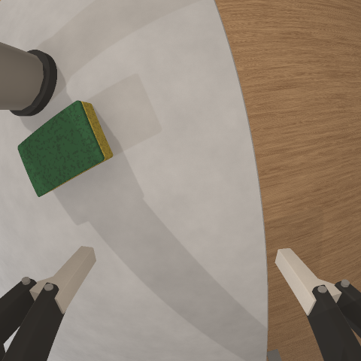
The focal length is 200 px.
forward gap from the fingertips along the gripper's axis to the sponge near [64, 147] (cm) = 9.7
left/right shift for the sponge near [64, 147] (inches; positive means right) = -5.1
